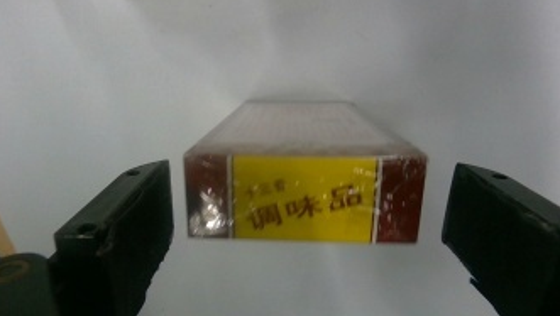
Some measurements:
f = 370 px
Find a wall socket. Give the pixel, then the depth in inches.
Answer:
not in this picture
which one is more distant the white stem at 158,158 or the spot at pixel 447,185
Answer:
can't see any white stem
